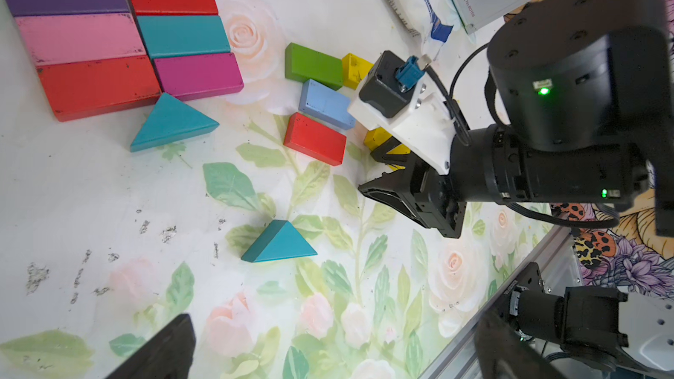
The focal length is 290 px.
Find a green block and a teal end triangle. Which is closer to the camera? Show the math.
Green block: pixel (309, 64), depth ~ 28.7 cm
Teal end triangle: pixel (175, 122), depth ~ 19.8 cm
Comparison: 19.8 < 28.7
Closer to the camera: teal end triangle
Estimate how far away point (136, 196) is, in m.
0.203
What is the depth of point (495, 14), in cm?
45.4
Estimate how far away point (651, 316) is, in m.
0.318
